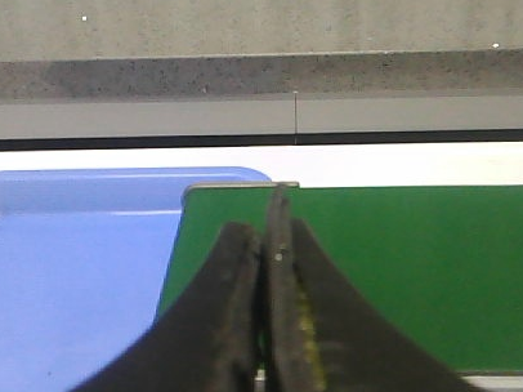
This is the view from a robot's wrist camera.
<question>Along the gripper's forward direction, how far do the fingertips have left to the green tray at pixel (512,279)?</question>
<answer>0.191 m.</answer>
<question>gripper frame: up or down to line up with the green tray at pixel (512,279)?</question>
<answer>Down.</answer>
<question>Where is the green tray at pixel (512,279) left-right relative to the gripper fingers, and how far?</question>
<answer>Right: 0.136 m.</answer>
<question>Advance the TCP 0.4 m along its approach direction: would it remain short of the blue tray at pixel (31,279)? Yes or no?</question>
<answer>No.</answer>
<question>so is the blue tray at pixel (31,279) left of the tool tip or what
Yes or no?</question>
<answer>Yes.</answer>
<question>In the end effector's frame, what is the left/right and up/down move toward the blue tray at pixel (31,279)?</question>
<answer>Left: 0.157 m / down: 0.190 m.</answer>
